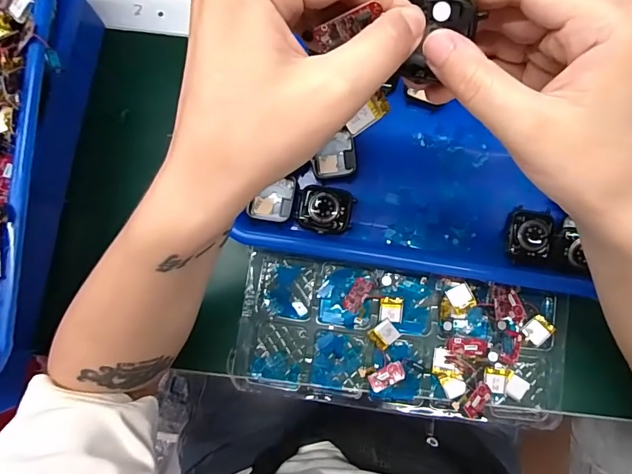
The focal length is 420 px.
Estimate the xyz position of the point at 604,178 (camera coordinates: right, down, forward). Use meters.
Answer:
(0.121, -0.025, 0.164)

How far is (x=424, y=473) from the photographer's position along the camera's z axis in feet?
1.271

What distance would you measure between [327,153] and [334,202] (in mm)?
43

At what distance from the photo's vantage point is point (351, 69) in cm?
14.7

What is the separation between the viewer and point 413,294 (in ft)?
1.127

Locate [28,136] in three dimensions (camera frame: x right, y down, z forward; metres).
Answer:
(-0.189, -0.067, 0.307)

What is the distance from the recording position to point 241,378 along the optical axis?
34.2 centimetres

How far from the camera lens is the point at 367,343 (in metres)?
0.344

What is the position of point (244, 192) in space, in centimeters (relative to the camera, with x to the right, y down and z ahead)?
(-2.6, -1.7, 16.8)

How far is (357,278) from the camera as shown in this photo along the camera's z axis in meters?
0.350

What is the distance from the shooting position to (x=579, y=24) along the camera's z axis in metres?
0.148

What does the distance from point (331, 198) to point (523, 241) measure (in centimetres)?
15.8

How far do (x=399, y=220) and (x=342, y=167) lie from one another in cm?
6.5

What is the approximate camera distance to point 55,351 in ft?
0.914

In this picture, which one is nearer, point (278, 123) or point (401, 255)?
point (278, 123)

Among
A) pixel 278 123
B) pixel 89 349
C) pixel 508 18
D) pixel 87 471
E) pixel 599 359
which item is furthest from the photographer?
pixel 599 359

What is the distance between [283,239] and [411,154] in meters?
0.130

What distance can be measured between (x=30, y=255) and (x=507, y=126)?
361mm

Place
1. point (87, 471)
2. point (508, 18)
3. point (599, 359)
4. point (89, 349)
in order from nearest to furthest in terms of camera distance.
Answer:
point (508, 18) < point (87, 471) < point (89, 349) < point (599, 359)

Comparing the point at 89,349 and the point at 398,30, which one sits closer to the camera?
the point at 398,30

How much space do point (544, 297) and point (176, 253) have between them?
295 millimetres

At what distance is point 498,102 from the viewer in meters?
0.160

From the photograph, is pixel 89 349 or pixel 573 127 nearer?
pixel 573 127
